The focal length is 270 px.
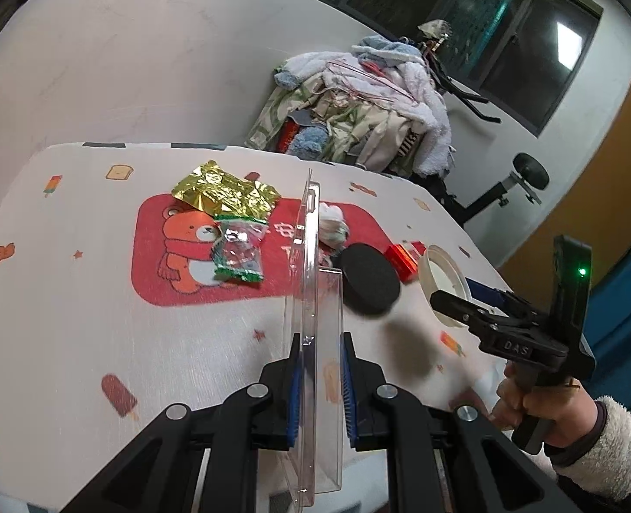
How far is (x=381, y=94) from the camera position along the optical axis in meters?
0.84

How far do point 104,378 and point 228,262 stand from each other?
170 millimetres

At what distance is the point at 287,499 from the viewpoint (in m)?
0.14

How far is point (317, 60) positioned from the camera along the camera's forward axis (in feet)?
2.99

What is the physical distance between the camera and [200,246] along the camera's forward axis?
0.28 m

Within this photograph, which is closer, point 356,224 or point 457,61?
point 356,224

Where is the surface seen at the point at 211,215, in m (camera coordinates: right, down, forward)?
(-0.132, -0.053, 0.320)

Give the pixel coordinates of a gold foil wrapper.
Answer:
(225,191)

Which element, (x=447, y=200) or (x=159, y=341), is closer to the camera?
(x=159, y=341)

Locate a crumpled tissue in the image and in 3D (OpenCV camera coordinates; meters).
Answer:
[331, 222], at (0.021, -0.045, 0.346)

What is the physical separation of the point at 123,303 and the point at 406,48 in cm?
125.4

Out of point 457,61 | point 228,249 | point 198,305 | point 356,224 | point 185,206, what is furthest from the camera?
point 457,61

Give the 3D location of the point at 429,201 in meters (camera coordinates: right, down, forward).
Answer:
(0.315, -0.155, 0.685)

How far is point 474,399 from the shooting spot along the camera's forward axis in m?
0.27

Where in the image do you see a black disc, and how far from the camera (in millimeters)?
(368, 278), 310 millimeters

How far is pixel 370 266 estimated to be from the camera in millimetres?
325

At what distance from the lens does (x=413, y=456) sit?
46mm

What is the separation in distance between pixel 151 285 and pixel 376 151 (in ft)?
2.61

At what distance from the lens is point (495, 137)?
112.3cm

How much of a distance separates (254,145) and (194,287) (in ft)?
3.38

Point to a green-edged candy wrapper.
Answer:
(238, 252)

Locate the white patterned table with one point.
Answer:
(83, 330)

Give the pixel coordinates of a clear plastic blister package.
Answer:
[313,265]
